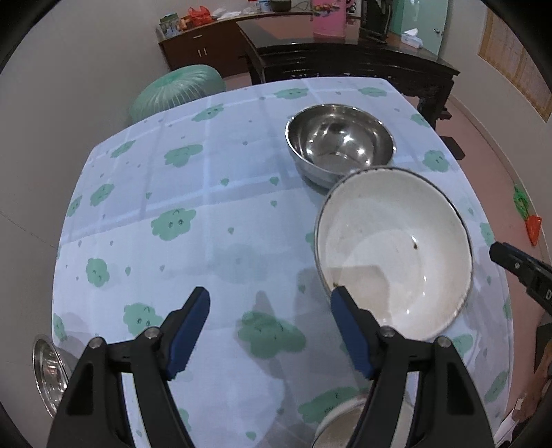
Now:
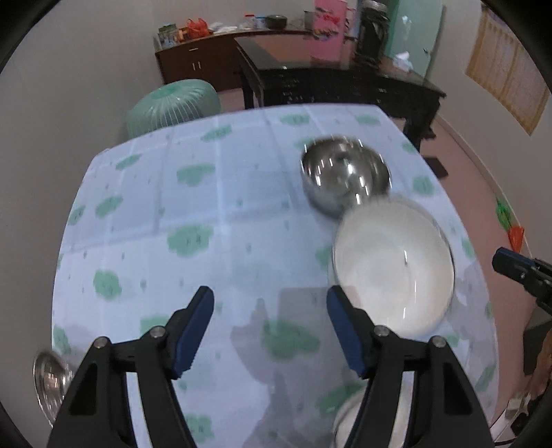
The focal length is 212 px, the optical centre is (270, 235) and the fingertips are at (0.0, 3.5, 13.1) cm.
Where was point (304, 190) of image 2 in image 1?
[296, 164]
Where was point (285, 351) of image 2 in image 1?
[270, 346]
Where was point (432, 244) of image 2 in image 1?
[445, 225]
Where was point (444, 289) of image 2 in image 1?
[460, 280]
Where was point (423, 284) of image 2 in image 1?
[435, 273]
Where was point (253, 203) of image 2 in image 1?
[239, 181]
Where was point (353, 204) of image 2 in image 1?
[347, 174]
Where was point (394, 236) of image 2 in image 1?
[399, 215]
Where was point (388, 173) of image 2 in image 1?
[392, 141]
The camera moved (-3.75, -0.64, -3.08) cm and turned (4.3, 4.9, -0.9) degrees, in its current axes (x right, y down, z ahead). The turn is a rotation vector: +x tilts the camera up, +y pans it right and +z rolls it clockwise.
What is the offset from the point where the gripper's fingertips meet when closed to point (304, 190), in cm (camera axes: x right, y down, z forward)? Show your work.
In image 1: (296, 164)
Lens distortion: small
Corrected for the turn = (296, 164) rotated by (-4.3, -4.9, 0.9) degrees = (278, 182)
Parallax in x = 278 - 304 = -26 px
Pixels from centre = 278 - 270 = 8 px
Depth = (focal length * move right - pixels from centre * move ahead) / parallax = (212 * (-3.75) - 8 * (-3.08)) / (-26) = (-795 - (-24.64)) / (-26) = -770.36 / (-26) = 29.6 cm
Right of the camera ≈ 4.9 cm
Down from the camera ≈ -6.4 cm
From the fingertips = (right, down, depth) - fingertips = (4.9, -6.4, 29.6) - (0.0, 3.5, 13.1) = (4.9, -9.9, 16.5) cm
If I closed now, would that point be between the fingertips? no
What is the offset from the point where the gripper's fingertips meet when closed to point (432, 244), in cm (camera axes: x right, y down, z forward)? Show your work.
In image 1: (445, 225)
Lens distortion: significant, but it mostly cancels in the depth
Corrected for the turn = (445, 225) rotated by (-4.3, -4.9, 0.9) degrees = (416, 243)
Parallax in x = 416 - 432 = -16 px
Pixels from centre = 416 - 270 = 146 px
Depth = (focal length * move right - pixels from centre * move ahead) / parallax = (212 * (-3.75) - 146 * (-3.08)) / (-16) = (-795 - (-449.68)) / (-16) = -345.32 / (-16) = 21.6 cm
Right of the camera ≈ 21.0 cm
Down from the camera ≈ 1.2 cm
From the fingertips = (right, down, depth) - fingertips = (21.0, 1.2, 21.6) - (0.0, 3.5, 13.1) = (21.0, -2.3, 8.5) cm
If I closed now, would that point be between the fingertips? no
